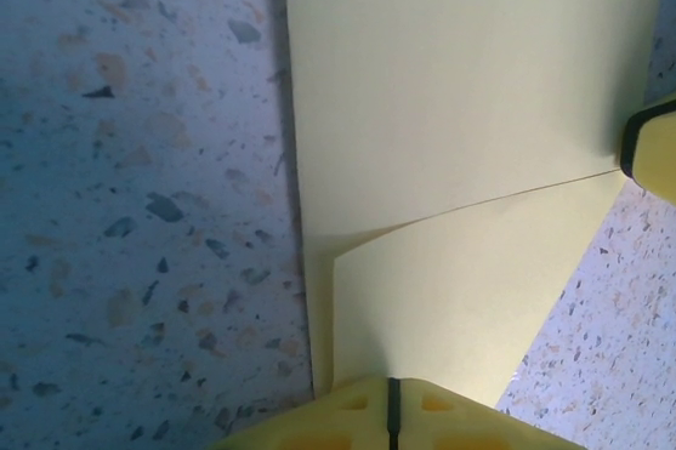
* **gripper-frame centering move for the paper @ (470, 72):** Right by 1.3 centimetres, up by 5.9 centimetres
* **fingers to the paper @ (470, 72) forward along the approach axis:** 2.4 centimetres
